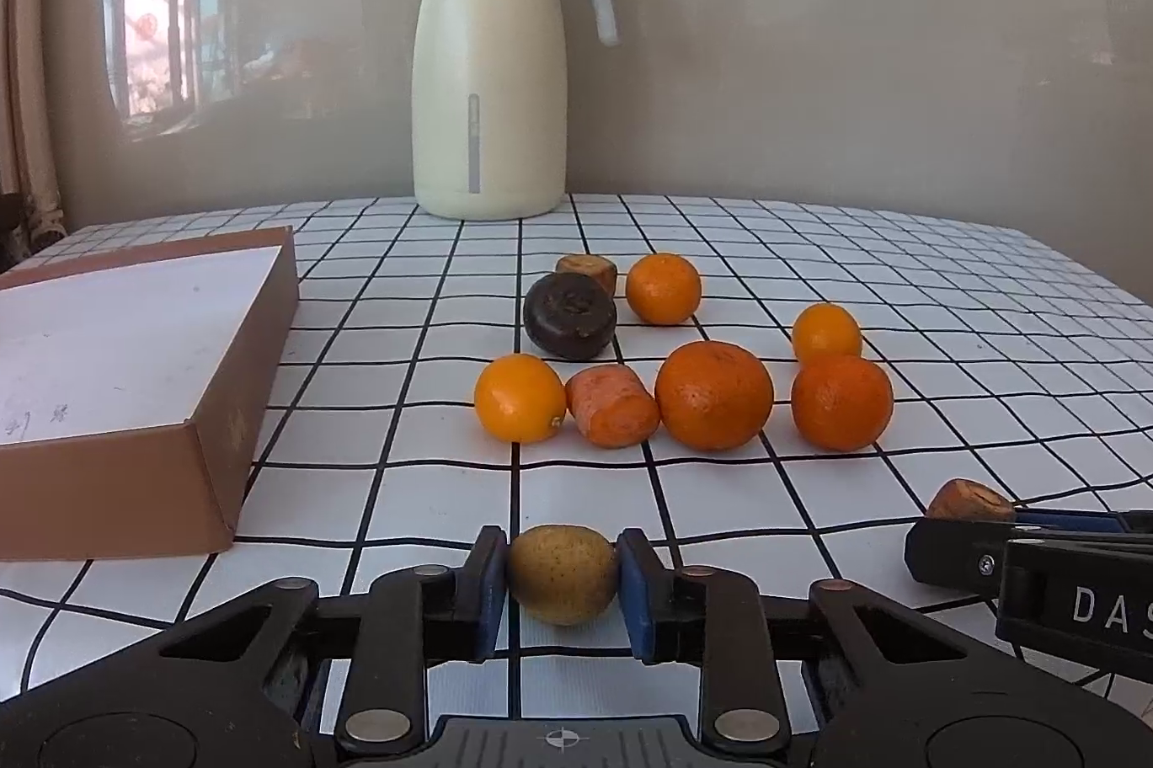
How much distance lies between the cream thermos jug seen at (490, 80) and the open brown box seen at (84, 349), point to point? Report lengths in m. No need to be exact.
0.35 m

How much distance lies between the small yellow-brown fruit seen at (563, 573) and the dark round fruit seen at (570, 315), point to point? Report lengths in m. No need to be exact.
0.16 m

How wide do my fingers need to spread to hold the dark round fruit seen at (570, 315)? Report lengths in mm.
43 mm

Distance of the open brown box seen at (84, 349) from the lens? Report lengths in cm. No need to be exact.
28 cm

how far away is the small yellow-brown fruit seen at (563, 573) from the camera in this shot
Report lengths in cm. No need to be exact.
14 cm

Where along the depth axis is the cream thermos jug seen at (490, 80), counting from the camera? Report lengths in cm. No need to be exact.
44 cm

